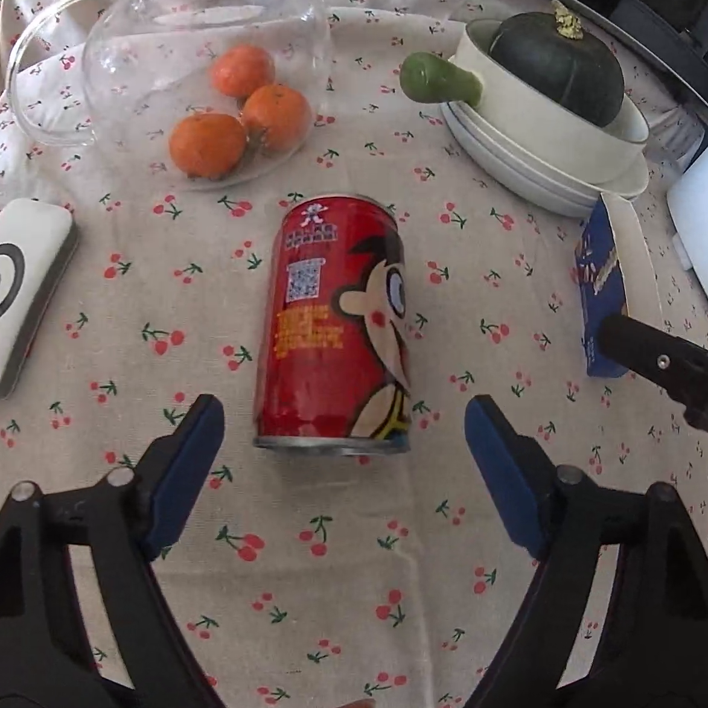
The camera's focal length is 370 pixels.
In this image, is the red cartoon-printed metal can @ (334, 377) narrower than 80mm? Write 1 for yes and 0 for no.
1
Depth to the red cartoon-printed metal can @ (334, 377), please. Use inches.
Looks like 3.9in.
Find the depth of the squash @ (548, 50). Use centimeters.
Roughly 15.9cm from the viewpoint.
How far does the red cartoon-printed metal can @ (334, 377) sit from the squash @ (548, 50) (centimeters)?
Estimated: 22.2cm.
